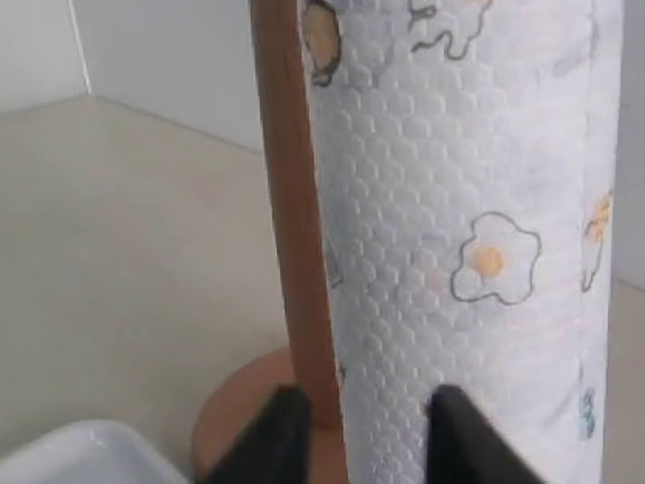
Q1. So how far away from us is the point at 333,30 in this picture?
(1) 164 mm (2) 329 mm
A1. 1

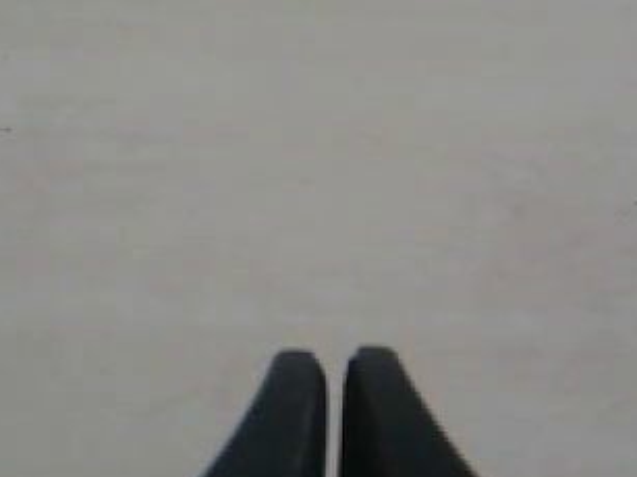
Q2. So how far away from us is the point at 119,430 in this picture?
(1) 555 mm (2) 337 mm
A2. 2

